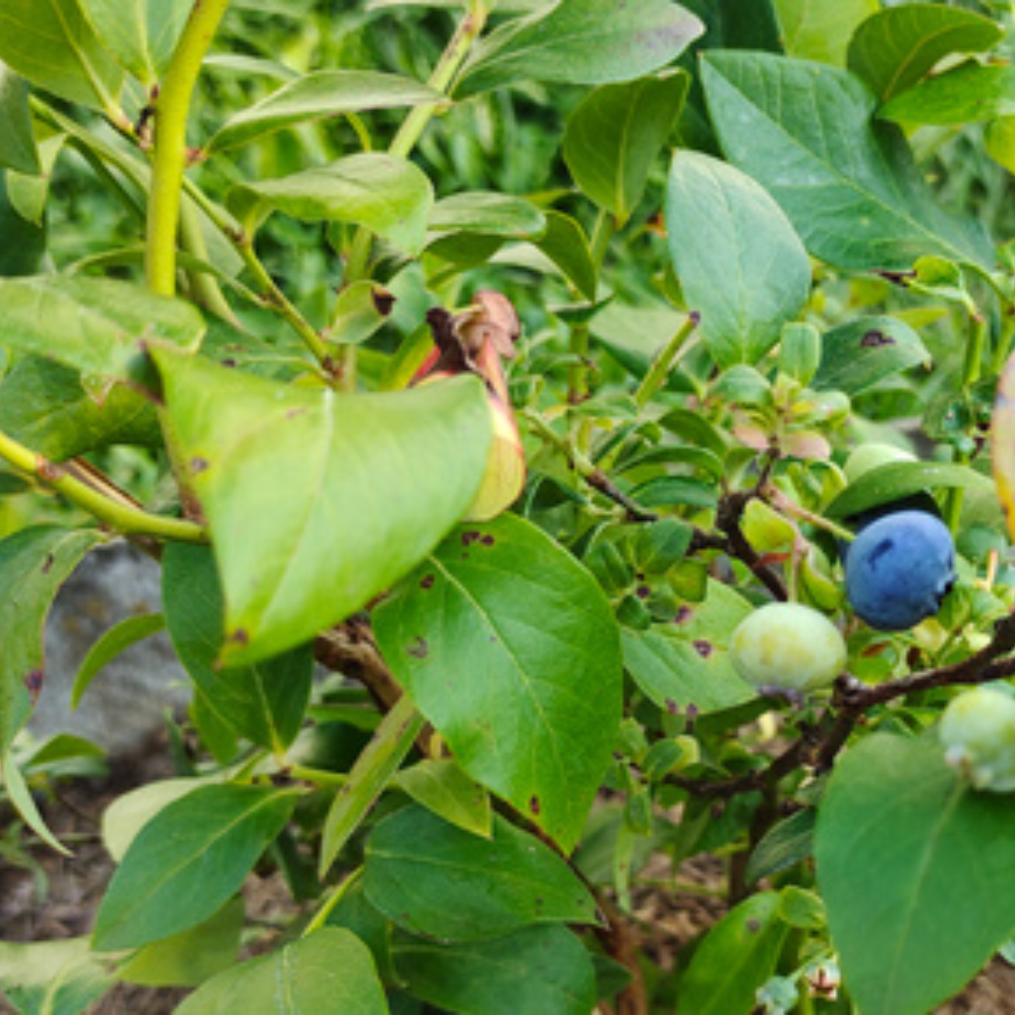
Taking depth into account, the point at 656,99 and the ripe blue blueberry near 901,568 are 11.2 cm apart.
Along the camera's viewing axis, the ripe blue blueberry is 26.5 cm out.
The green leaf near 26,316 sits 22.4 cm from the camera.
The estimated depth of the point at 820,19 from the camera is 36.9 cm.
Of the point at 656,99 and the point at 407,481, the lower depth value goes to the point at 407,481.
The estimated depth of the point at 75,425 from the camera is 30.5 cm.
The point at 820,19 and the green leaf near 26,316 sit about 18.4 cm from each other.
